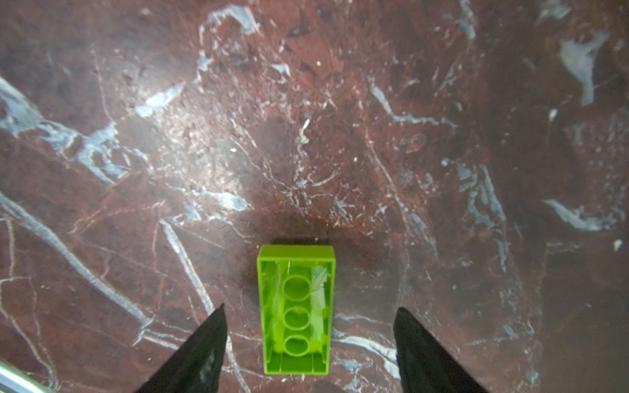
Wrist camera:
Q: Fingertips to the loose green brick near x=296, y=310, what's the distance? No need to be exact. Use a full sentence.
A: The gap from the gripper tips to the loose green brick near x=296, y=310 is around 0.01 metres.
